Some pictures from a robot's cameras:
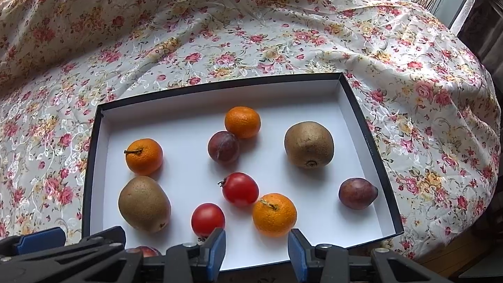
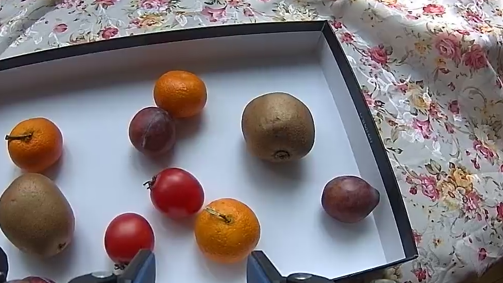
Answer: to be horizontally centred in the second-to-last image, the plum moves left.
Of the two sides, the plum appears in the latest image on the right.
